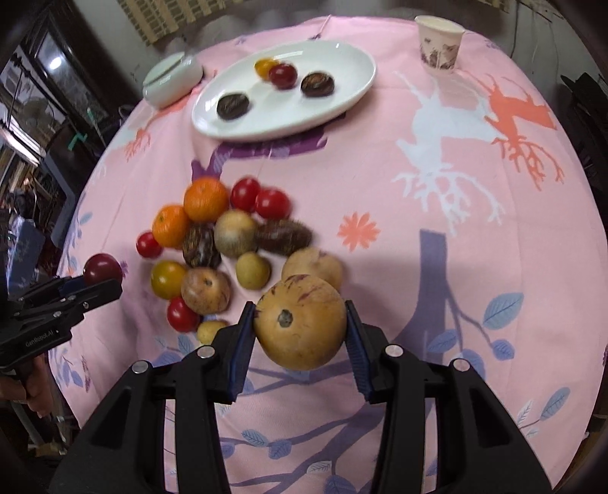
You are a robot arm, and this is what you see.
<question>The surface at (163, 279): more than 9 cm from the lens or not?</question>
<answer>Yep.</answer>
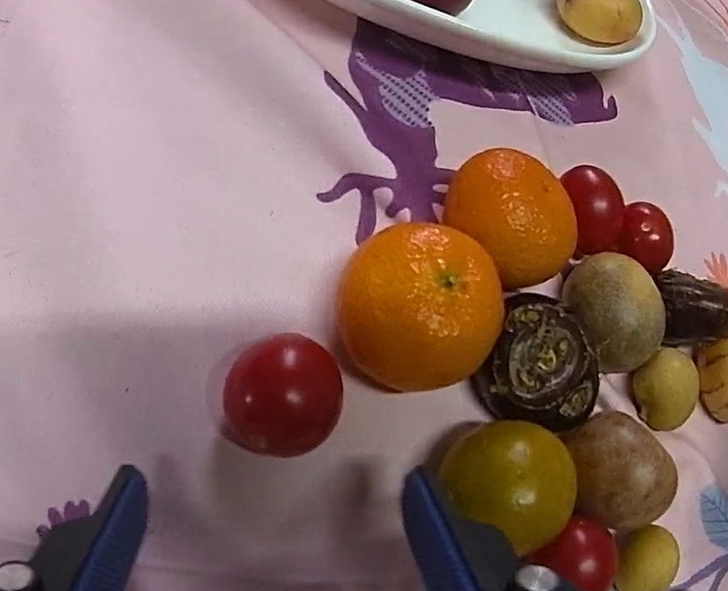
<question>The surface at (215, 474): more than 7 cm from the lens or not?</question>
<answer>Yep.</answer>
